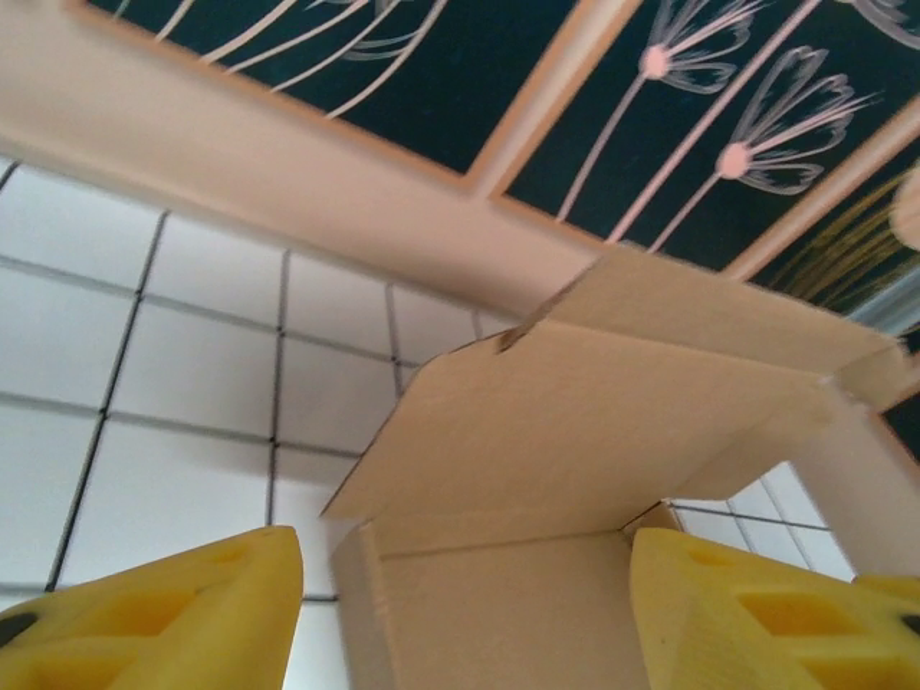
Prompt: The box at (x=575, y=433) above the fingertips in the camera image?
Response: Yes.

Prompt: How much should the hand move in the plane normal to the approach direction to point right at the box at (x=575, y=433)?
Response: Right: 6.4 cm, then down: 11.2 cm.

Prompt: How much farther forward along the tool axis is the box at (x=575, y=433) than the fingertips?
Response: 19.6 cm.

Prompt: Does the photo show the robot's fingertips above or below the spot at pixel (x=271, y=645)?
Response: Above.

